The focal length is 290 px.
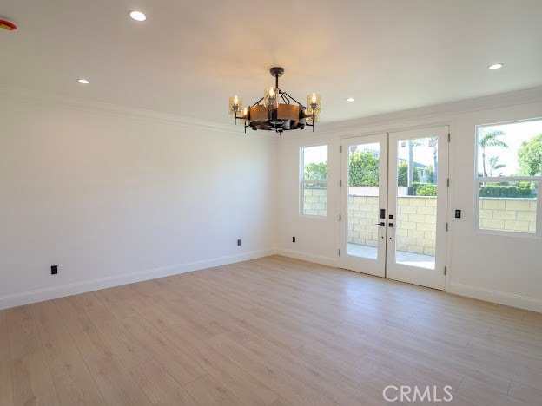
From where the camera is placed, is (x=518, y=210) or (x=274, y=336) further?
(x=518, y=210)

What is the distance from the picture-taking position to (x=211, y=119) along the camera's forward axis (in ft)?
16.0

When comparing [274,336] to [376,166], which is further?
[376,166]

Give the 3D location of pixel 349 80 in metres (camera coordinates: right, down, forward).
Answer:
(0.83, -1.29, 3.07)

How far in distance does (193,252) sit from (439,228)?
3.85m

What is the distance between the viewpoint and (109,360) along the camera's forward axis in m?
2.45

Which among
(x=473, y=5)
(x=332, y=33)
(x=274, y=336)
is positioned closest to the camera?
(x=473, y=5)

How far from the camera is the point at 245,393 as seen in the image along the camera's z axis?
206cm

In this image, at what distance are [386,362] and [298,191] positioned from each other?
384 centimetres

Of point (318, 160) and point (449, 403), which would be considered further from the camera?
point (318, 160)

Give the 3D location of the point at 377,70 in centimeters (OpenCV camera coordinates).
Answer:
(103, -128, 282)

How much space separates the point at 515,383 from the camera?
7.11ft

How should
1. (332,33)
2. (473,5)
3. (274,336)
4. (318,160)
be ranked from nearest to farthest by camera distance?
(473,5), (332,33), (274,336), (318,160)

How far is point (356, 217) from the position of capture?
498cm

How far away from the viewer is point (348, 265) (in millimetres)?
5117

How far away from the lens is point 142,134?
14.4 feet

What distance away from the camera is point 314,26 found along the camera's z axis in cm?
205

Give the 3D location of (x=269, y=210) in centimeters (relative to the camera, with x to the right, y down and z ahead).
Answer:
(-3, 16, 621)

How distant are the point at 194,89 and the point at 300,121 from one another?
1452 millimetres

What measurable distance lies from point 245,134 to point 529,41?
426 cm

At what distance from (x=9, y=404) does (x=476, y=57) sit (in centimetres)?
441

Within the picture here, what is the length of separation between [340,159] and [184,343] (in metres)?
3.80

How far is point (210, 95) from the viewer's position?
3613 mm
